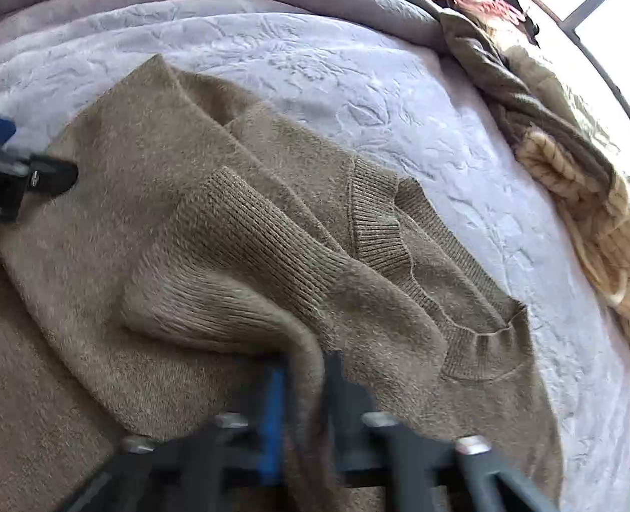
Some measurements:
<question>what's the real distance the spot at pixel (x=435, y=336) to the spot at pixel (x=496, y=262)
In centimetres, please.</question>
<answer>roughly 11.4 centimetres</answer>
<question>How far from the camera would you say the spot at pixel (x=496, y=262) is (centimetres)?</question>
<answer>roughly 20.5 centimetres</answer>
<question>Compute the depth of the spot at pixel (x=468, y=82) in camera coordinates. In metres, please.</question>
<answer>roughly 0.376 metres</answer>
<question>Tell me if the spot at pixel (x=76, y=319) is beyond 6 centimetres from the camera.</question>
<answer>yes</answer>
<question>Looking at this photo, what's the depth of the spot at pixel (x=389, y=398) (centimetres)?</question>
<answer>roughly 11.2 centimetres</answer>
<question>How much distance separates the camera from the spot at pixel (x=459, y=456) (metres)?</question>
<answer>roughly 0.058 metres</answer>
